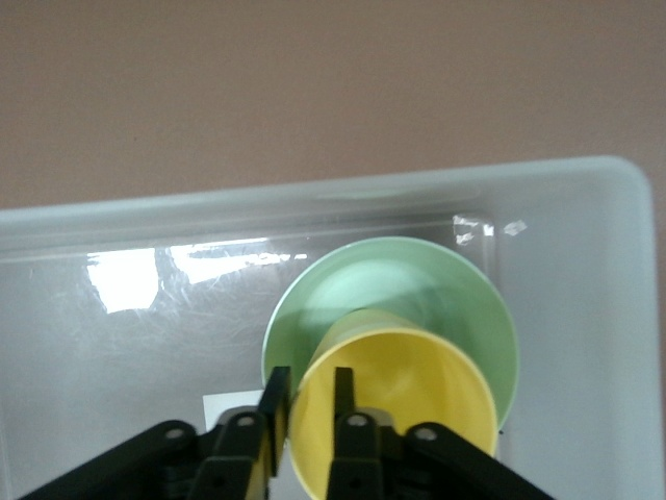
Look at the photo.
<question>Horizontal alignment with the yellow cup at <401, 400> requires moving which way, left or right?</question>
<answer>Right.</answer>
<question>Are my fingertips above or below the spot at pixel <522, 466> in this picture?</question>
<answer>Above.</answer>
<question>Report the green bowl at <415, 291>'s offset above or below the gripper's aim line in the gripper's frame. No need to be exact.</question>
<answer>Up: 4 cm.</answer>
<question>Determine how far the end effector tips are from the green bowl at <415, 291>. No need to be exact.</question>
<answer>9 cm.</answer>
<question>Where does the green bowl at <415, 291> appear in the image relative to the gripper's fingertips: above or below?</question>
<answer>Above.</answer>
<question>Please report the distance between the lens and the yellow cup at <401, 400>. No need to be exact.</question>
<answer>20 cm.</answer>
